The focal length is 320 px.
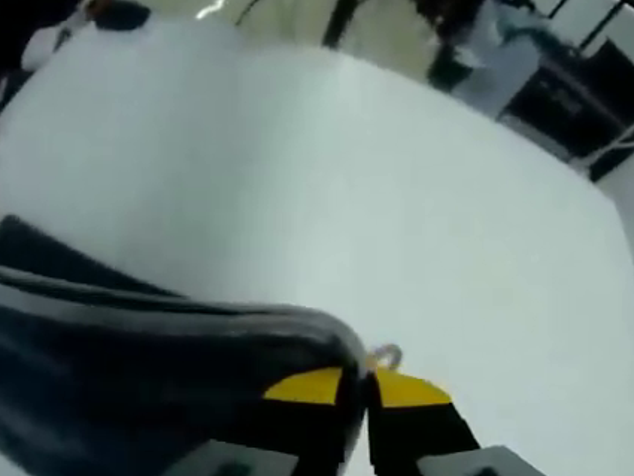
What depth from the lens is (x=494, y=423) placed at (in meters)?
0.229

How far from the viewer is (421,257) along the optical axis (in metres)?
0.290

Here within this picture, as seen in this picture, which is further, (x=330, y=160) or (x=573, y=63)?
(x=573, y=63)

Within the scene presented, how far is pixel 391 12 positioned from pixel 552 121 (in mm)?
1811

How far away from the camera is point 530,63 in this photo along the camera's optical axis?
53.59 inches

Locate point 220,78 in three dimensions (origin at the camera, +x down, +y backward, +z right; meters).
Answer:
(-0.185, -0.326, -0.118)

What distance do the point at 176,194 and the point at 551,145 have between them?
248.7 centimetres

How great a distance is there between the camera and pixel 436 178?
34.7 cm

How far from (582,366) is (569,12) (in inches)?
200.18

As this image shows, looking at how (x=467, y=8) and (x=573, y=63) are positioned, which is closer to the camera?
(x=573, y=63)

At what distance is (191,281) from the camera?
224mm

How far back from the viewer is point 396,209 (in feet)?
1.007

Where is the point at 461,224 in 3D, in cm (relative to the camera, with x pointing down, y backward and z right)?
(-1.4, -32.5, 16.0)

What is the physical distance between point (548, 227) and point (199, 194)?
0.461 meters

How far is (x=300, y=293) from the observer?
0.244 metres

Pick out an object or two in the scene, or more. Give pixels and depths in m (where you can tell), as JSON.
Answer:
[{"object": "towel", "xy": [106, 378]}, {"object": "small loop tag", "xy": [384, 357], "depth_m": 0.232}]

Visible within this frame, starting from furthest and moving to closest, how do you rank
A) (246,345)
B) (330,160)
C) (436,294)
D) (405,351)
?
(330,160) > (436,294) > (405,351) > (246,345)

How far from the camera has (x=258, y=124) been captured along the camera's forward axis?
1.012 feet
